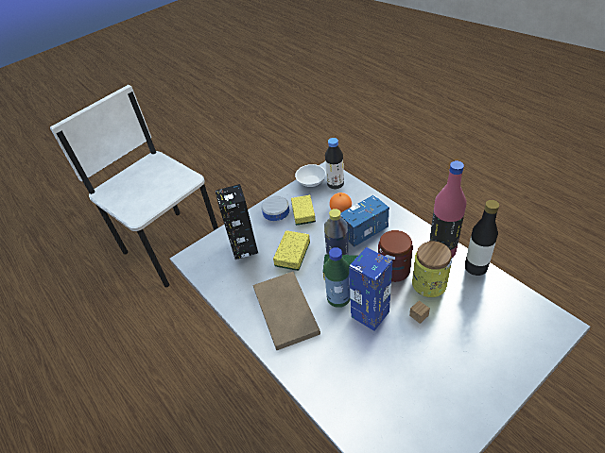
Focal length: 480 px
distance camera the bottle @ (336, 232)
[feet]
4.1 ft.
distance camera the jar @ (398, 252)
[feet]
3.9 ft.
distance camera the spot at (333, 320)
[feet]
4.0 ft.
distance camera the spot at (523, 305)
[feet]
3.9 ft.
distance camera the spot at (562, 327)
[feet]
3.7 ft.
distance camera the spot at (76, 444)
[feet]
6.5 ft.
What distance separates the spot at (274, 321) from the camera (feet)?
3.9 ft.
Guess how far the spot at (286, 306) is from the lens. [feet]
4.0 ft.
